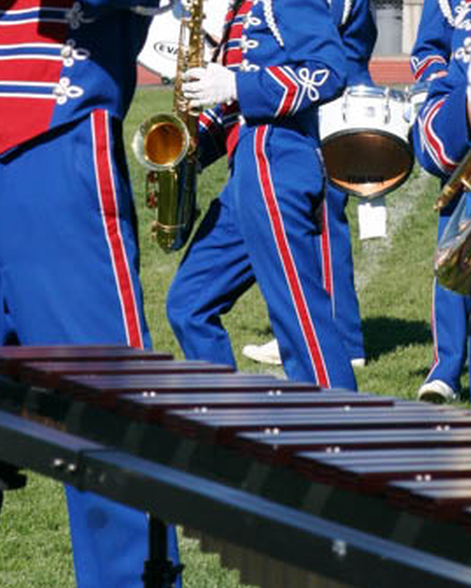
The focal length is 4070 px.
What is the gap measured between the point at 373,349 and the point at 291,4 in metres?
5.39

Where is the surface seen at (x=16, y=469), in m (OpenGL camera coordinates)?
(-0.37, -0.29, -6.82)

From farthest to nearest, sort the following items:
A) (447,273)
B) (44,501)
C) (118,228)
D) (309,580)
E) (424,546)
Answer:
(44,501)
(118,228)
(447,273)
(309,580)
(424,546)

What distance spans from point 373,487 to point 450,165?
2.93m

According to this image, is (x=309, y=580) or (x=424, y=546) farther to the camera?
(x=309, y=580)

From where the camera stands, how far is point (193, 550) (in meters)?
11.1

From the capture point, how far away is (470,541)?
4.25 m

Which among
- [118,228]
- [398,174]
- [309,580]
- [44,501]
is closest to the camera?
[309,580]

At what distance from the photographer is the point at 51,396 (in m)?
6.25

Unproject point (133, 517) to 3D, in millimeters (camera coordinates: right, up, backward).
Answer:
(-203, -446, -8154)

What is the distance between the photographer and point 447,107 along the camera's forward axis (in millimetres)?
7452

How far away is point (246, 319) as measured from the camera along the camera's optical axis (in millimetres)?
19810

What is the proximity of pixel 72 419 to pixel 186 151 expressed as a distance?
751 cm

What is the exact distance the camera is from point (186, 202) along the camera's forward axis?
14.0m

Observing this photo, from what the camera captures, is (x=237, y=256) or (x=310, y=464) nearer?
(x=310, y=464)

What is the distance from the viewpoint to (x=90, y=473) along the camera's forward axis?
17.8 ft

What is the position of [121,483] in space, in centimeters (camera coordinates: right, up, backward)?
(-15, -25, -527)

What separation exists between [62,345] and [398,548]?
9.78 ft

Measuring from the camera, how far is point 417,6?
4357 centimetres

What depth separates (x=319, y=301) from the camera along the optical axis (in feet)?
42.3

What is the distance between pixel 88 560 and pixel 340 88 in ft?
16.0

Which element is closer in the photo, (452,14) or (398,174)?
(452,14)

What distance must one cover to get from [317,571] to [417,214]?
21265mm
